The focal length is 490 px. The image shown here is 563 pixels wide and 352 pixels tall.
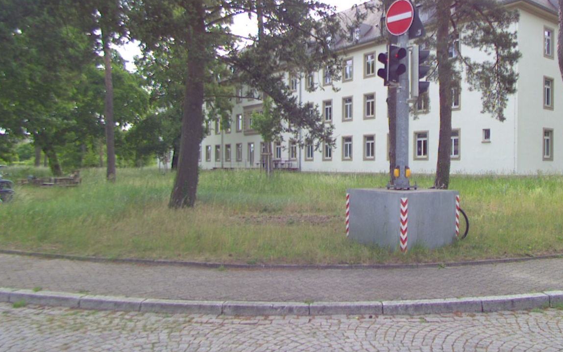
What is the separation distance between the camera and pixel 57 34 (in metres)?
8.60

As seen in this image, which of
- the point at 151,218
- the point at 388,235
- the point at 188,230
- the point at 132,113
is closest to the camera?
the point at 388,235

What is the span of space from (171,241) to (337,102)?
38.0 metres

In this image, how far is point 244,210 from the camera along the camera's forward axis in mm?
13751

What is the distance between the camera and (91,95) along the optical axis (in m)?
46.1

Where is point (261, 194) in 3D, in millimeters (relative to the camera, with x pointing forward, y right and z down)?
(17749, -649, 631)

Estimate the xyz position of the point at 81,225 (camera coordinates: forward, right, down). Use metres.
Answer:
(10.41, -3.97, 0.96)

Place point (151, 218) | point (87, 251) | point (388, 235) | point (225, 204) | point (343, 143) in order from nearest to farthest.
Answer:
point (388, 235)
point (87, 251)
point (151, 218)
point (225, 204)
point (343, 143)

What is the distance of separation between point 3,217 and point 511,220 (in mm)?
11353

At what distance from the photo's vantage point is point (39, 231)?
9.69 metres

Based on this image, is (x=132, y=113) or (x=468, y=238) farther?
(x=132, y=113)

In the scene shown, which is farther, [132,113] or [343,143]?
[132,113]

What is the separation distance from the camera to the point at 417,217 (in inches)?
296

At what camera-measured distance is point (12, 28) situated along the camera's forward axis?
28.6ft

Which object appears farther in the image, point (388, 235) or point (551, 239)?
point (551, 239)

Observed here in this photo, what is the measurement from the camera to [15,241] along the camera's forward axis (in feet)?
30.3

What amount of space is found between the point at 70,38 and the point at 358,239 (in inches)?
280

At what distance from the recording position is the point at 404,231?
7.38 meters

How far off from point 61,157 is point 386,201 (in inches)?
1581

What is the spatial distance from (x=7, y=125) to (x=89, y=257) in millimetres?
19602

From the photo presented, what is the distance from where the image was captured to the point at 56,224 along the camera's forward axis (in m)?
9.68

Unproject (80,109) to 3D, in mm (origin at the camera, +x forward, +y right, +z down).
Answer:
(47893, -18476, -6032)

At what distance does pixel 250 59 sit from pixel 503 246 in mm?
8331
